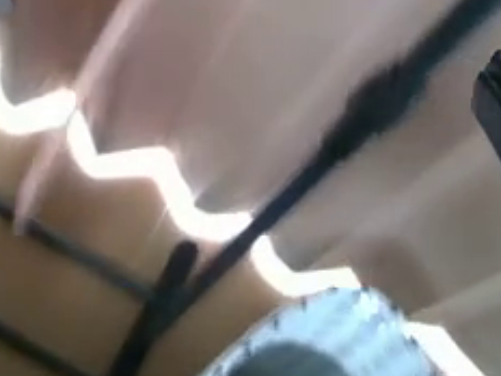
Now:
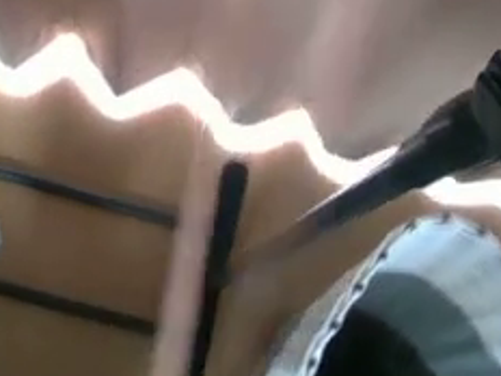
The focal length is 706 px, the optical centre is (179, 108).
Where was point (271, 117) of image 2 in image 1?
[228, 210]
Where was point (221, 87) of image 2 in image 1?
[191, 171]
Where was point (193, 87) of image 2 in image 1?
[167, 166]
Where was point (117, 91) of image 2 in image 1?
[99, 151]
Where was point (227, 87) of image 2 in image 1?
[196, 170]
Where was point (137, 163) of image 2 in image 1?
[101, 221]
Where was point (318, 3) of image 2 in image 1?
[290, 85]
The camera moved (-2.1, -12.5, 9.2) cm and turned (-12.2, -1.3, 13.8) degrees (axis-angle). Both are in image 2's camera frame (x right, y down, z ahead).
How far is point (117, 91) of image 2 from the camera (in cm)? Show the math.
Same point in image 1: (99, 151)
Lens distortion: small
Without the rotation = (99, 151) rotated by (12.2, 1.3, -13.8) degrees = (109, 17)
Shift in y = 17 - 91 = -74 px
Pixels from centre = 17 - 108 = -91 px
Depth = (focal length * move down - pixels from centre * move ahead) / shift = (706 * (-12.5) - (-91) * 9.2) / (-74) = (-8825 - (-837.2)) / (-74) = -7987.8 / (-74) = 107.9 cm
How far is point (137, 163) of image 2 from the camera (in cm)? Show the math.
Same point in image 1: (101, 221)
Lens distortion: small
Without the rotation = (101, 221) rotated by (12.2, 1.3, -13.8) degrees = (129, 84)
Shift in y = 84 - 163 = -79 px
Pixels from centre = 84 - 108 = -24 px
Depth = (focal length * move down - pixels from centre * move ahead) / shift = (706 * (-12.5) - (-24) * 9.2) / (-79) = (-8825 - (-220.8)) / (-79) = -8604.2 / (-79) = 108.9 cm
